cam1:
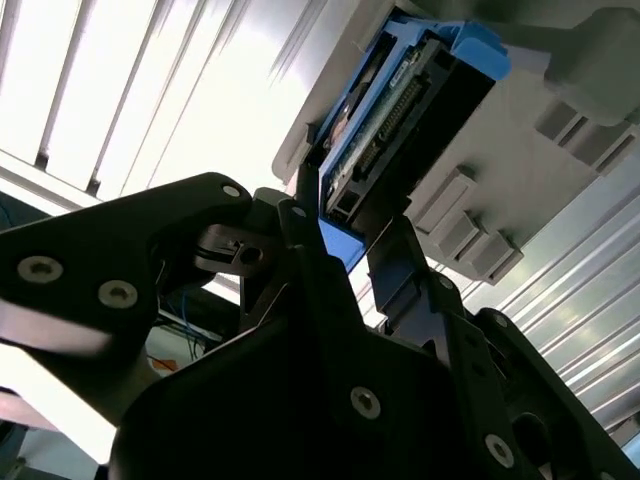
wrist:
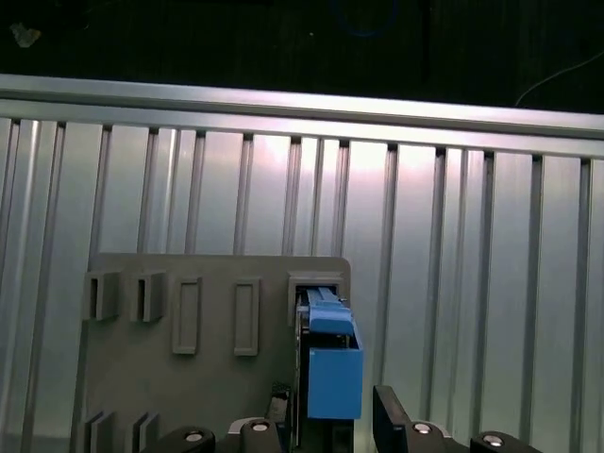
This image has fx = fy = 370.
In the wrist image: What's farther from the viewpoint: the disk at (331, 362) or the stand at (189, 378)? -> The stand
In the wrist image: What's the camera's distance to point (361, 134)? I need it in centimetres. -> 30.4 cm
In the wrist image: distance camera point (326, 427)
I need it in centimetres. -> 14.6 cm
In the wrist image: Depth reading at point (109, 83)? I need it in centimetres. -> 30.8 cm
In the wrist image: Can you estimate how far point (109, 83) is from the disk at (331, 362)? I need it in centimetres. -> 29.5 cm
